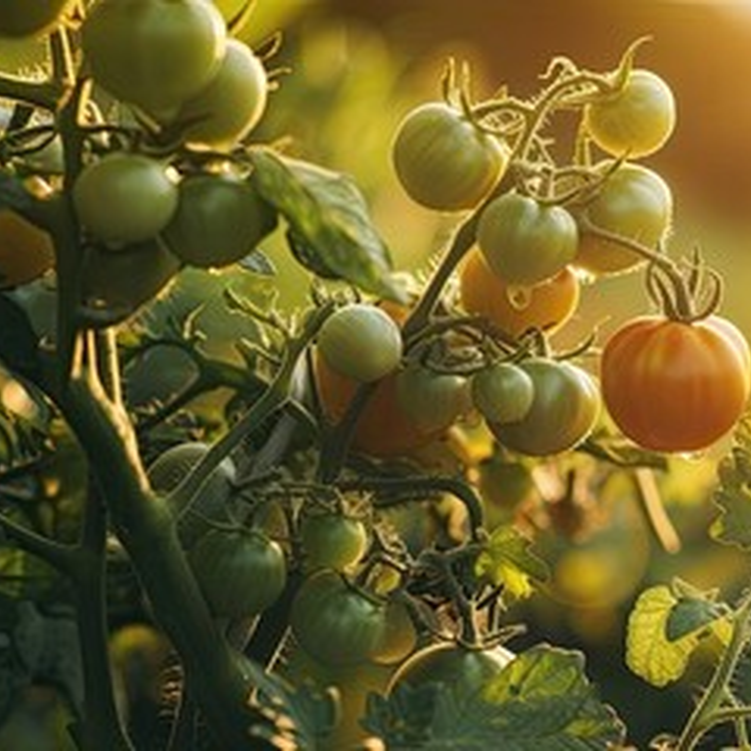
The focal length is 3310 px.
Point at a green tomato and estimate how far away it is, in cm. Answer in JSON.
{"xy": [452, 668], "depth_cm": 113.6}
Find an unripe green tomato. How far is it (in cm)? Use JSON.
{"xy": [217, 220], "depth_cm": 102.7}
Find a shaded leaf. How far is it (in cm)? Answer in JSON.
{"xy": [326, 220], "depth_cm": 101.3}
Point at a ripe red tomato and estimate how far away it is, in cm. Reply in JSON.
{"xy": [674, 380], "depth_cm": 121.7}
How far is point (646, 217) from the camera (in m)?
1.163
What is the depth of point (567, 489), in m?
1.483
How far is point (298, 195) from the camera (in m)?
1.018
